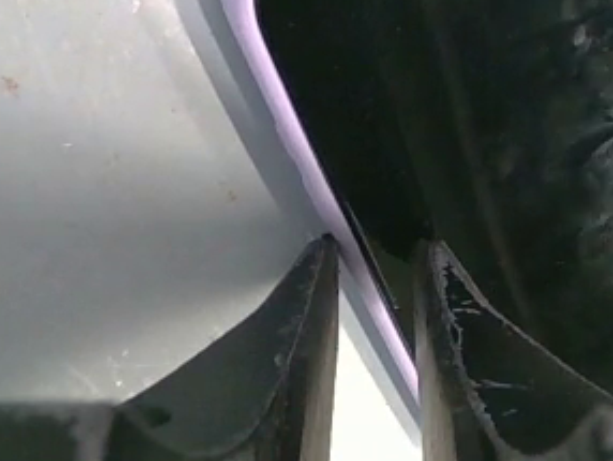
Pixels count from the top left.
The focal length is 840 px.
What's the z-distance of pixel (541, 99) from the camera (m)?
0.136 metres
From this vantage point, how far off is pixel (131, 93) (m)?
0.118 metres
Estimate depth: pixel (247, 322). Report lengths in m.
0.105 metres
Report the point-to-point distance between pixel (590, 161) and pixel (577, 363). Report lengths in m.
0.050 metres
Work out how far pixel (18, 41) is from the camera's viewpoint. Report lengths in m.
0.106 metres
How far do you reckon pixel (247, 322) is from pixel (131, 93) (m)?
0.037 metres
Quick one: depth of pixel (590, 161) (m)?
0.146 metres
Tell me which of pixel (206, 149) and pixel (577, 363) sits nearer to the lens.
Pixel (206, 149)
